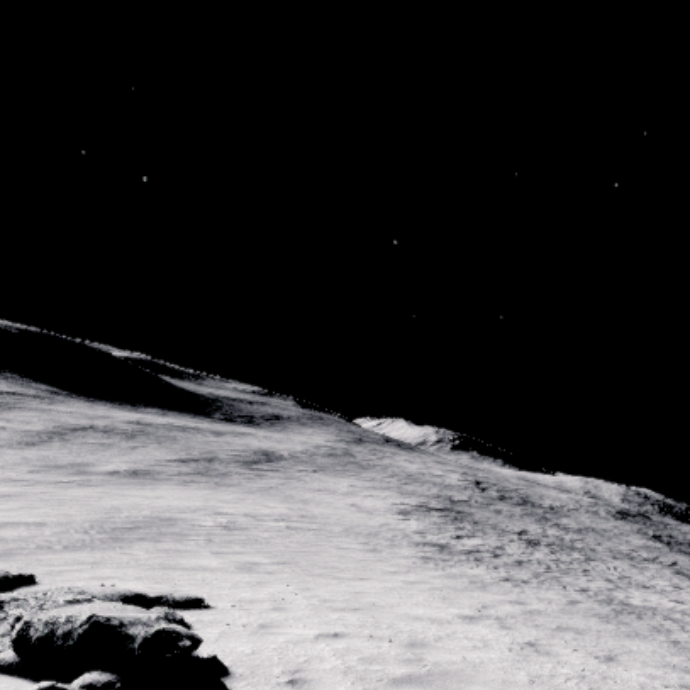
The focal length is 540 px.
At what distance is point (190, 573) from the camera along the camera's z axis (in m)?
12.4

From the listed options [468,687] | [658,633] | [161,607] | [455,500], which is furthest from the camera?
[455,500]

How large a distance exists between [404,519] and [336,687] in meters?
31.2

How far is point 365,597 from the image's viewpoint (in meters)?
11.3

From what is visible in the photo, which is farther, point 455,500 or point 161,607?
point 455,500

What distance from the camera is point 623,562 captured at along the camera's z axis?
37.4 meters

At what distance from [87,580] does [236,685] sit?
22.8 ft

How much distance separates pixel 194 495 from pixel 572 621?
24126mm

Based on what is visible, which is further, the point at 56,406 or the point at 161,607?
the point at 56,406

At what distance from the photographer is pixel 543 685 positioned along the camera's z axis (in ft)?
20.4

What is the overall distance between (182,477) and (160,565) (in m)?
25.8

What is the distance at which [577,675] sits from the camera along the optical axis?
22.5ft

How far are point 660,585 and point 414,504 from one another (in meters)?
20.2

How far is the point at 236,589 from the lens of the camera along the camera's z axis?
1098 centimetres

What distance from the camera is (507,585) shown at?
1647cm

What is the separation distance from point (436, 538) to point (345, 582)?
17.5 metres

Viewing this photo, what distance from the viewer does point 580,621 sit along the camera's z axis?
1172 centimetres

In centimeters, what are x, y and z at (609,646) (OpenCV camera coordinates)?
(446, 514, 915)

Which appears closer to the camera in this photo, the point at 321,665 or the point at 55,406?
the point at 321,665

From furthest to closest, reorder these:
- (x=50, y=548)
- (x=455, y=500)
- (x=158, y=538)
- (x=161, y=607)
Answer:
1. (x=455, y=500)
2. (x=158, y=538)
3. (x=50, y=548)
4. (x=161, y=607)

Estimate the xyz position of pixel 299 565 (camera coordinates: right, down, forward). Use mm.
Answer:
(-1289, 6266, 15147)

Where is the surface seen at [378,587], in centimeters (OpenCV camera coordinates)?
(81, 588, 1295)

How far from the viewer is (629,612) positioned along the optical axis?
48.3 feet
